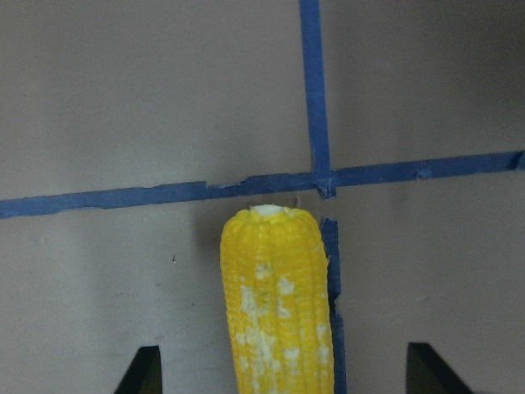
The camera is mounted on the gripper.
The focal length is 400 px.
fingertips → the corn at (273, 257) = 39 millimetres
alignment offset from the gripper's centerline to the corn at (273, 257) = 2 millimetres to the left, 37 millimetres up
